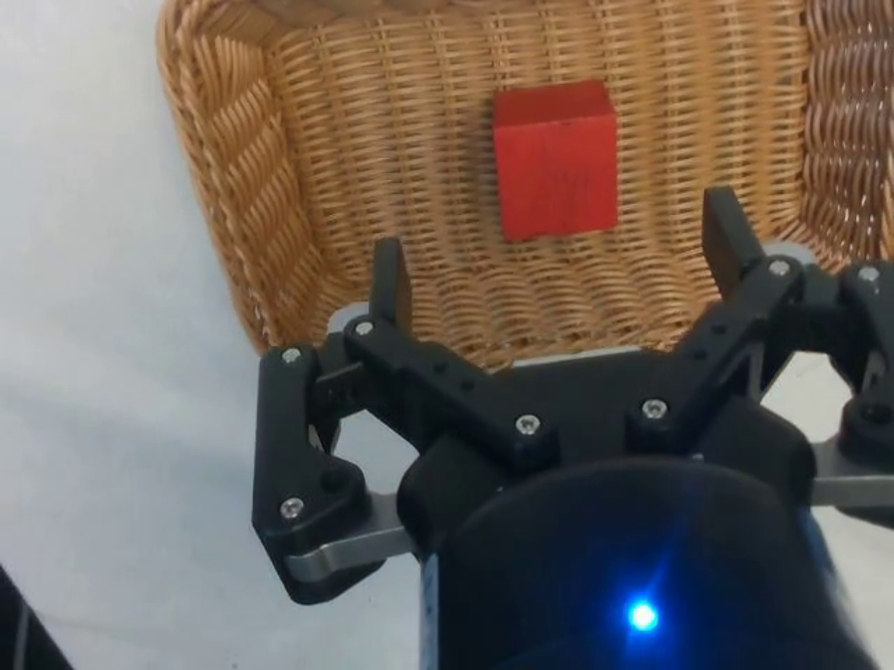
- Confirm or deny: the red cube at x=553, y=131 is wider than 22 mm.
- Yes
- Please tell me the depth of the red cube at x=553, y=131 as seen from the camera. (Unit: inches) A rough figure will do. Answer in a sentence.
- Relative to the camera, the red cube at x=553, y=131 sits at a depth of 14 in.
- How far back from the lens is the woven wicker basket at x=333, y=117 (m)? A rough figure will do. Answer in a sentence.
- Looking through the camera, the woven wicker basket at x=333, y=117 is about 0.40 m away.
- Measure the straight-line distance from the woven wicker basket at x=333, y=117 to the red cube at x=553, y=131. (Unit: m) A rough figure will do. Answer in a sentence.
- The woven wicker basket at x=333, y=117 and the red cube at x=553, y=131 are 0.11 m apart.
